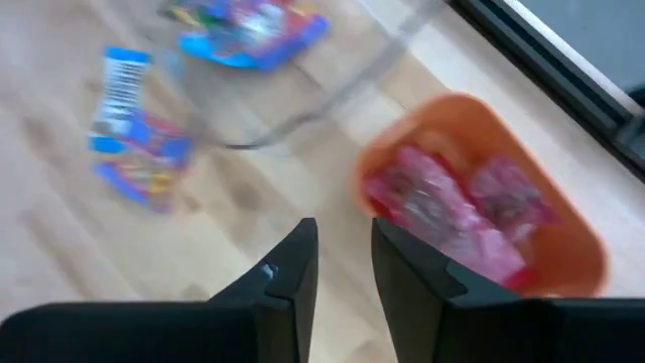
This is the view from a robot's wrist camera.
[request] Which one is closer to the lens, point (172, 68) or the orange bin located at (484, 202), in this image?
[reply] The orange bin located at (484, 202)
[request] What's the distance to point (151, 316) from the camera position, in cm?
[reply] ~3.4 centimetres
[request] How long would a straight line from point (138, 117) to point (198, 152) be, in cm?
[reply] ~6.0 centimetres
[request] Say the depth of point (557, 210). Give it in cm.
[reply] ~20.8 centimetres
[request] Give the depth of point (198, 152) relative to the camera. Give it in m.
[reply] ~0.285 metres
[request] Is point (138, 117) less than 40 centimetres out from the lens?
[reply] Yep
